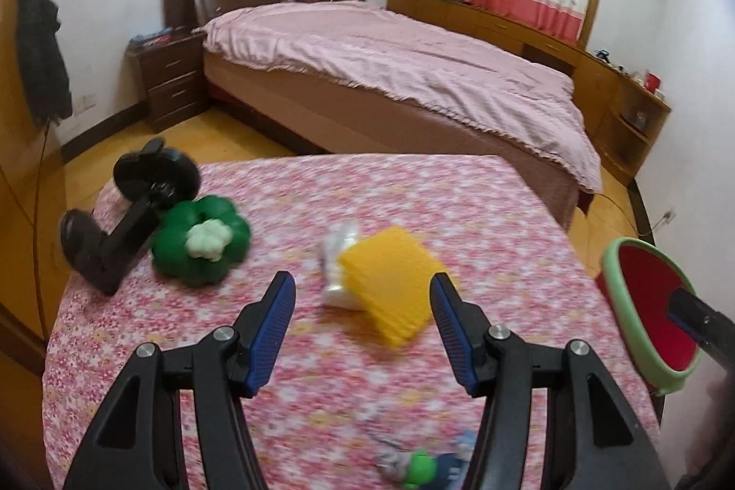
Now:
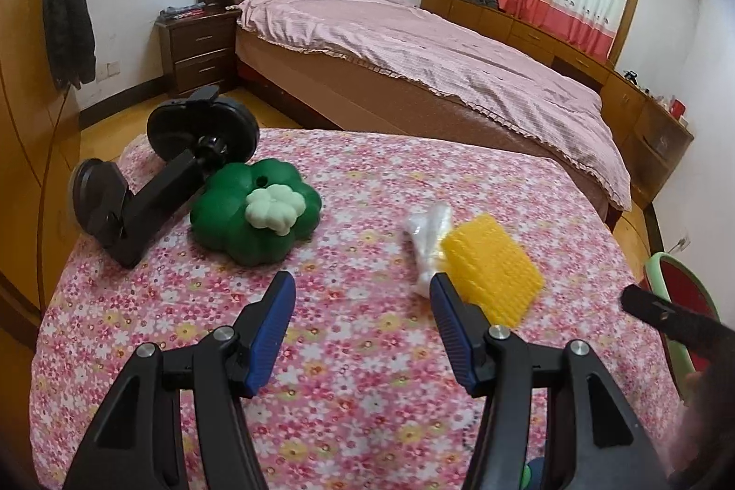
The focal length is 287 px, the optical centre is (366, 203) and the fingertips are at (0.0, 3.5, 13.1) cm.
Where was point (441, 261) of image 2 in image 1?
[342, 273]
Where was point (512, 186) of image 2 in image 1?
[443, 190]
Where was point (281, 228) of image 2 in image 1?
[212, 257]
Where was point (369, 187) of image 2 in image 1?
[297, 210]
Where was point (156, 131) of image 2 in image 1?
[120, 179]
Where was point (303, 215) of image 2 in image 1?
[231, 243]
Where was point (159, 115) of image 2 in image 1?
[119, 168]
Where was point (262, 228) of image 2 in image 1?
[197, 258]
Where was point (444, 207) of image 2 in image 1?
[351, 224]
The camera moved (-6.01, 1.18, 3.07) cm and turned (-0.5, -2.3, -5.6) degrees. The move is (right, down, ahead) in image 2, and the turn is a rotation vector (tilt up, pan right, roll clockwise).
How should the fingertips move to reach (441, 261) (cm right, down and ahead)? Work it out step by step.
In image 1: (342, 273)
Lens distortion: small
Corrected for the turn = (342, 273) rotated by (0.5, 2.3, 5.6) degrees = (347, 268)
Disparity in x = 347 - 441 = -94 px
Pixels from centre = 347 - 366 = -19 px
Depth = (focal length * move right - pixels from centre * move ahead) / disparity = (287 * (-6.01) - (-19) * 3.07) / (-94) = (-1724.87 - (-58.33)) / (-94) = -1666.54 / (-94) = 17.7 cm
Right of the camera: about 4.8 cm
Down from the camera: about 3.7 cm
From the fingertips = (right, down, depth) - fingertips = (4.8, 3.7, 17.7) - (0.0, 3.5, 13.1) = (4.8, 0.2, 4.6) cm
Between the fingers? no
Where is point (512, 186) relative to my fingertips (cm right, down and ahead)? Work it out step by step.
In image 1: (443, 190)
Lens distortion: too large to triangulate
Depth: about 29.3 cm
Right of the camera: about 16.5 cm
Down from the camera: about -2.0 cm
From the fingertips = (right, down, depth) - fingertips = (16.5, -2.0, 29.3) - (0.0, 3.5, 13.1) = (16.5, -5.5, 16.2) cm
Between the fingers? no
